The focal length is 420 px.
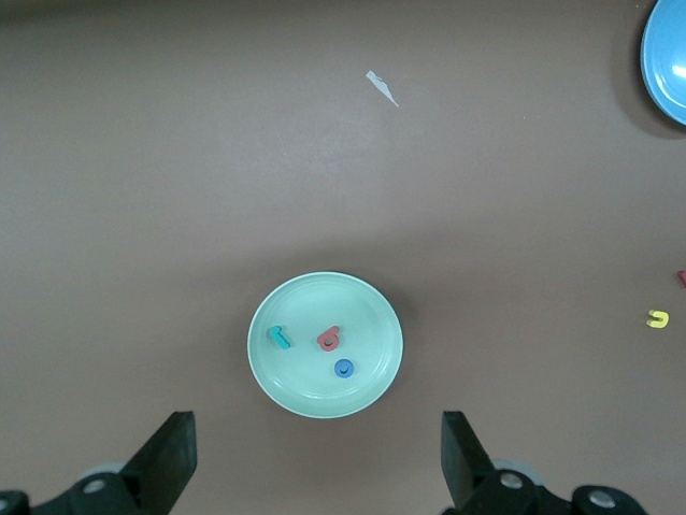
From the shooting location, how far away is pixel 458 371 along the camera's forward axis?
570 mm

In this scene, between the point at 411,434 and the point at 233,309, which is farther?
the point at 411,434

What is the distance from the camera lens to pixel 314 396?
0.558 metres

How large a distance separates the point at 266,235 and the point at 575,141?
41.2cm

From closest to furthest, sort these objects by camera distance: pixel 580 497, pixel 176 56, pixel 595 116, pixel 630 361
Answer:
pixel 580 497 → pixel 176 56 → pixel 595 116 → pixel 630 361

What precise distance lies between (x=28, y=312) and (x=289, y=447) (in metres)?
0.386

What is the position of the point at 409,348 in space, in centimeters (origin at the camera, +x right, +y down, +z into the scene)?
(8.9, 12.4, 56.2)

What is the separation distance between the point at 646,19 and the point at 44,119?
73.7cm

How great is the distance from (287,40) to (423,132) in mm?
195

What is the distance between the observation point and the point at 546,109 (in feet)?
1.702

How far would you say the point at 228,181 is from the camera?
51.6cm

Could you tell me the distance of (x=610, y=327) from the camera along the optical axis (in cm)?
56.9

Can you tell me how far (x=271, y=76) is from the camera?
1.637 ft

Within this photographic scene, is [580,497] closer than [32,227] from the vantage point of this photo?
Yes

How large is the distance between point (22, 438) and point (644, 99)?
3.047 feet

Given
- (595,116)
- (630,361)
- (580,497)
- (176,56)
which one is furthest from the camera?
(630,361)

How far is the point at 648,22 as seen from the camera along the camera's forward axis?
49.5 cm

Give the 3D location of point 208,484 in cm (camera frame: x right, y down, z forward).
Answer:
(-19.1, 32.1, 58.2)

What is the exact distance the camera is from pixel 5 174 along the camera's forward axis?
504 millimetres

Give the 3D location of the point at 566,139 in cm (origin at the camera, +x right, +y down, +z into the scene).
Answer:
(28.4, -15.0, 52.6)

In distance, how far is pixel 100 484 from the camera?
0.337 feet

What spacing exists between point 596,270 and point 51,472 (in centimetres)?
79.5
